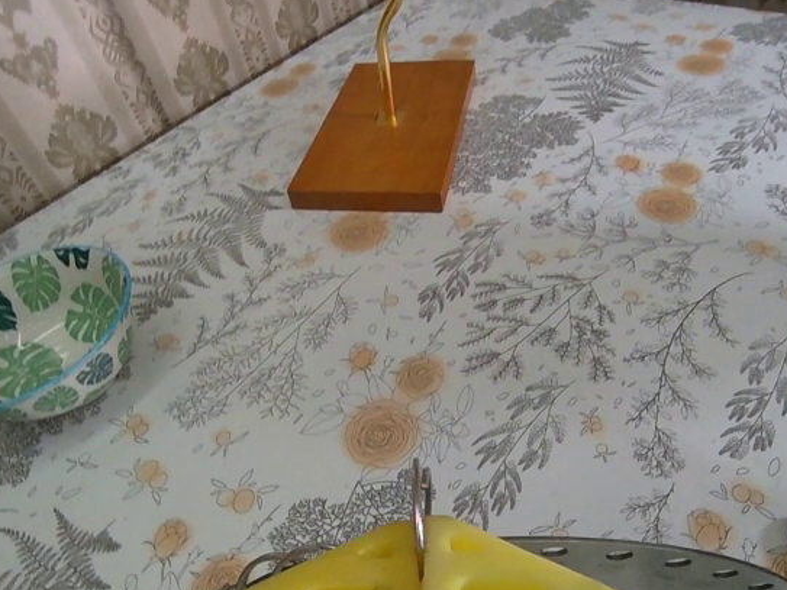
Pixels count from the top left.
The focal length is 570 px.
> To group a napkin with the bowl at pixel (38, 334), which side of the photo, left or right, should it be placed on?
Left
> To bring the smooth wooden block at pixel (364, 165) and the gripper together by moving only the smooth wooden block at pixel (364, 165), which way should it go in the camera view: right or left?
Right
